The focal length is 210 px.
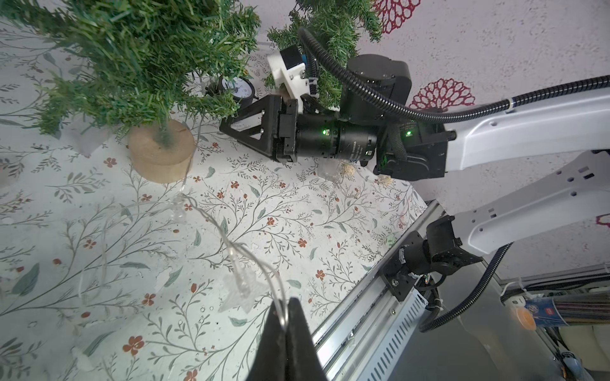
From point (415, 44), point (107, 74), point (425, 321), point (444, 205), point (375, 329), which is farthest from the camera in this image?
point (444, 205)

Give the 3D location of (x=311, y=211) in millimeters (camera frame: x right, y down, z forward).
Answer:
(45, 46, 455)

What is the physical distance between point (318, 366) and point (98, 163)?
40.7 cm

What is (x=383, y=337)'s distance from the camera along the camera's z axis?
1.283 feet

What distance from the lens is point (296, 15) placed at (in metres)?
0.473

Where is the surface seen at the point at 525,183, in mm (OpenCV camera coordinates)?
(624, -14, 564)

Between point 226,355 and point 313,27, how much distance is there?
0.530 m

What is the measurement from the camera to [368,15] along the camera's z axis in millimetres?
397

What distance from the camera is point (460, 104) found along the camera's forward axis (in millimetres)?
609

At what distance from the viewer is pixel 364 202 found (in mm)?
544

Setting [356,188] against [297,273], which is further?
[356,188]

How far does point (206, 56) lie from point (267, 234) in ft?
0.887

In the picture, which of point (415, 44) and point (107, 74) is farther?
point (415, 44)

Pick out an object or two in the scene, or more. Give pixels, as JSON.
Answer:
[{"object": "string light", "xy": [242, 290]}]

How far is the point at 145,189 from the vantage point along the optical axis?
0.336 meters

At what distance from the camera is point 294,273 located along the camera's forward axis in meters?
0.376

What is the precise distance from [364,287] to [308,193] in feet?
0.691

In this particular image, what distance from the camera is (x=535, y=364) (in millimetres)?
530
